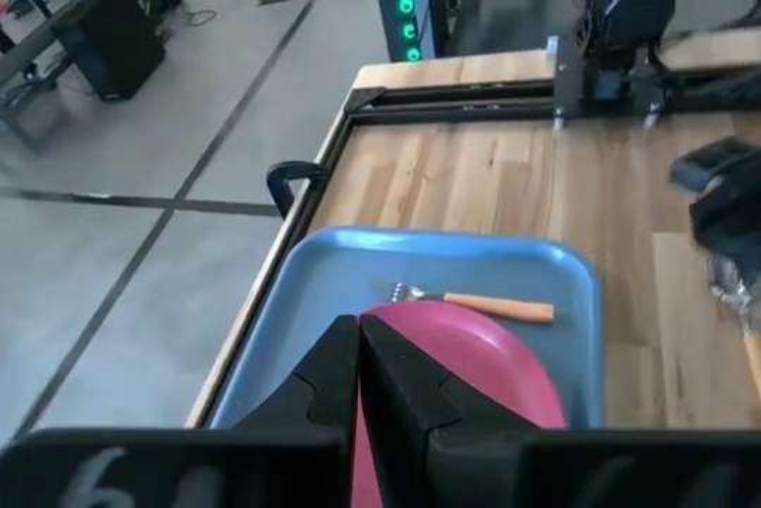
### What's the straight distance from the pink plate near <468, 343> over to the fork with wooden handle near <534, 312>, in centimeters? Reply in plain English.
Looks like 7.4 centimeters.

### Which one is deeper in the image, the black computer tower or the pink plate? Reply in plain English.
The black computer tower, I'd say.

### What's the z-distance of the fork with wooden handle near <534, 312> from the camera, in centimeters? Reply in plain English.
The camera is 46.0 centimeters from the fork with wooden handle near <534, 312>.

